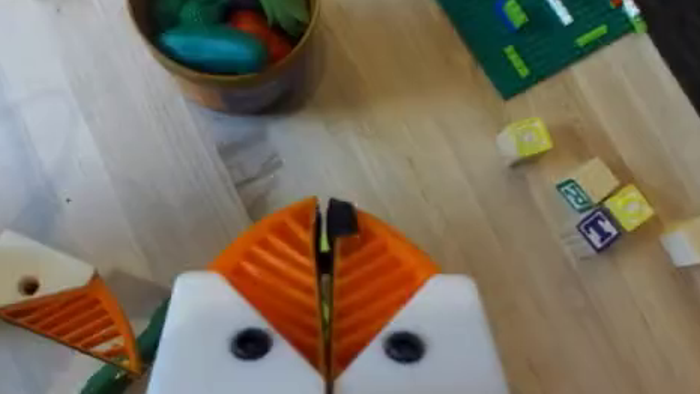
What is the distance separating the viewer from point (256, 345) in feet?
0.46

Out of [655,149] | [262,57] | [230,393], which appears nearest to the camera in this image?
[230,393]

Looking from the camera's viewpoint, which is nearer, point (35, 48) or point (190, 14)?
point (190, 14)

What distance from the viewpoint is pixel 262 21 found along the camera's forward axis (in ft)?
1.45

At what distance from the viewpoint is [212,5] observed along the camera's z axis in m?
0.42

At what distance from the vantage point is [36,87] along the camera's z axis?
0.47 metres

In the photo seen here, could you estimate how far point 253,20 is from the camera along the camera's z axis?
0.44m

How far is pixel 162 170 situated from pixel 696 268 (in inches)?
18.64

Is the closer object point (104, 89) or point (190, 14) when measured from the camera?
point (190, 14)

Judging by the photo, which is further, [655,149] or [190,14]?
[655,149]

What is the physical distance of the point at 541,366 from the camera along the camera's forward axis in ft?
1.51

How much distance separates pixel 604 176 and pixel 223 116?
333 millimetres

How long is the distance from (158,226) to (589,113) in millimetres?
405

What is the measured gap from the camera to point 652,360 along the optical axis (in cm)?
47.5

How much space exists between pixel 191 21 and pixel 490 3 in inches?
11.60

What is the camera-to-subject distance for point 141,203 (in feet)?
1.49

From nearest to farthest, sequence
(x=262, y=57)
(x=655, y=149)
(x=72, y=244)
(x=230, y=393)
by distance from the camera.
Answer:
(x=230, y=393) → (x=262, y=57) → (x=72, y=244) → (x=655, y=149)

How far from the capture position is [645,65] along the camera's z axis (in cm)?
55.4

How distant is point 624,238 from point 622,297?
0.172ft

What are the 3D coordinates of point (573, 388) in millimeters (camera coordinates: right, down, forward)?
(182, 158, 459)

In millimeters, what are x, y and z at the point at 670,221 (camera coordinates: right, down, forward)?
(287, 23, 512)

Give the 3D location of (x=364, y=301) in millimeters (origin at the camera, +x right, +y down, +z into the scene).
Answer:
(4, 31, 162)

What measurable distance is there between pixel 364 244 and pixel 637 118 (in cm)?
45.7
